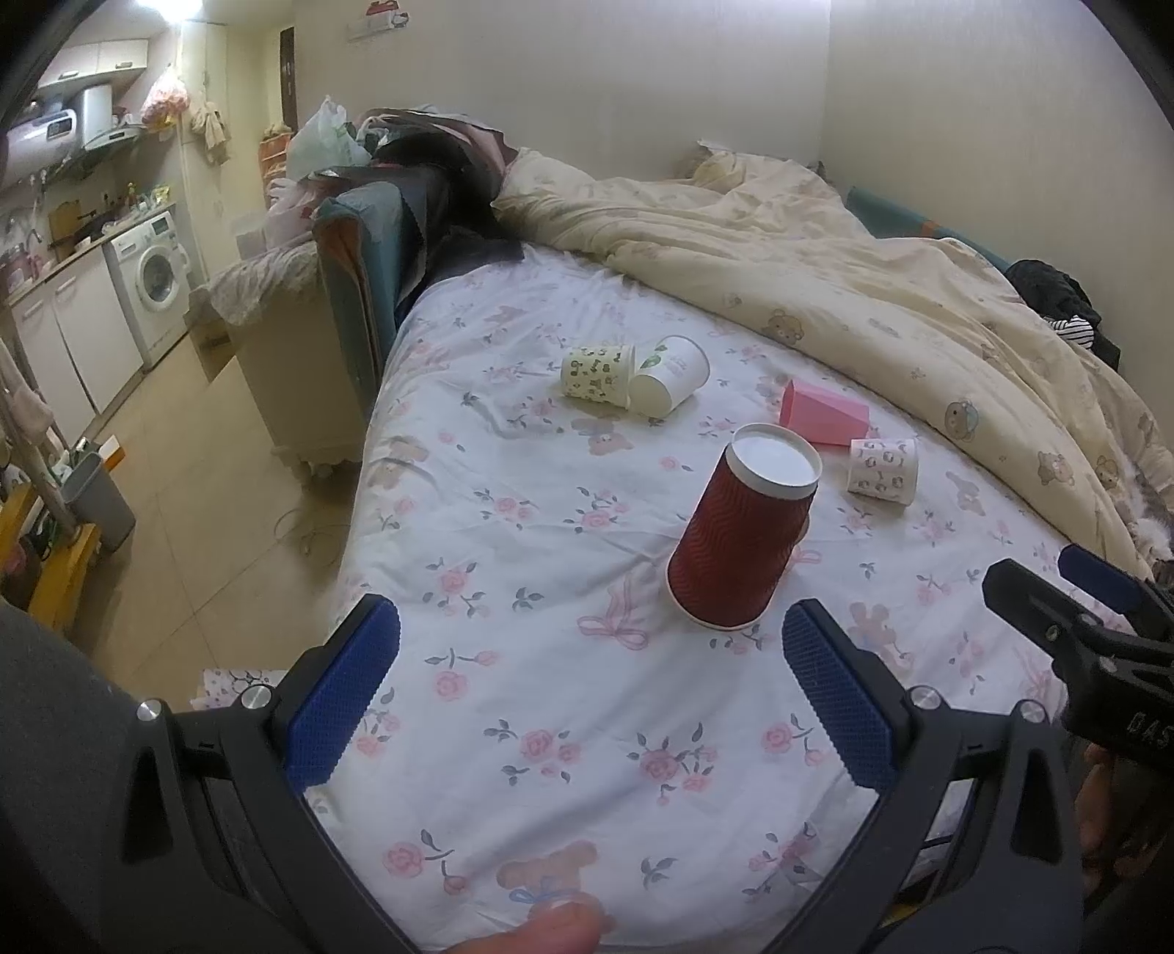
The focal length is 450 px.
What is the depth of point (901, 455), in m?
0.361
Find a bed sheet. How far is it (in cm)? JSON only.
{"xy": [556, 737], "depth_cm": 22.7}
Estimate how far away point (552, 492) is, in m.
0.387
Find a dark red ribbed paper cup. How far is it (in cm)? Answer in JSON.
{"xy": [727, 564], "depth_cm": 26.9}
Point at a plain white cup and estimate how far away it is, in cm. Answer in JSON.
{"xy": [674, 369], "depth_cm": 45.2}
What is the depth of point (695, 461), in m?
0.427
